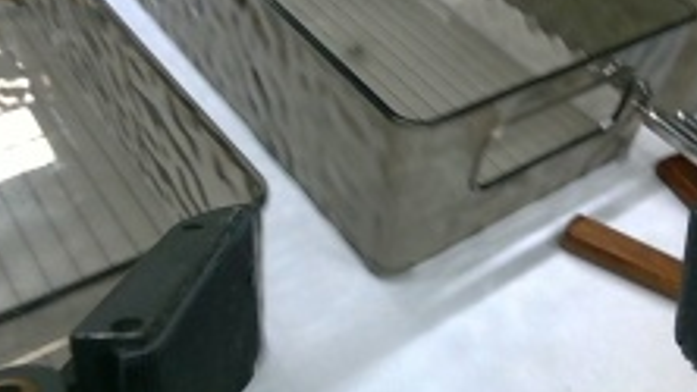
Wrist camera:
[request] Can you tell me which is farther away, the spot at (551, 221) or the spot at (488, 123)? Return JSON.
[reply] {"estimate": "spot at (551, 221)"}
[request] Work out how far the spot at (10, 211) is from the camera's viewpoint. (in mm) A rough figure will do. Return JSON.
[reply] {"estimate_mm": 266}
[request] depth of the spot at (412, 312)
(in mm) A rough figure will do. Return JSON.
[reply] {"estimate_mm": 245}
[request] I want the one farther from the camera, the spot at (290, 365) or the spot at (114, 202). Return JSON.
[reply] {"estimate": "spot at (114, 202)"}
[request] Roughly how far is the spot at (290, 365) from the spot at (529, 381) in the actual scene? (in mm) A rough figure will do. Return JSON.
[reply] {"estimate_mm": 81}
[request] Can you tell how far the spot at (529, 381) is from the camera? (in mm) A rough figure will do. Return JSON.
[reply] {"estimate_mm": 227}
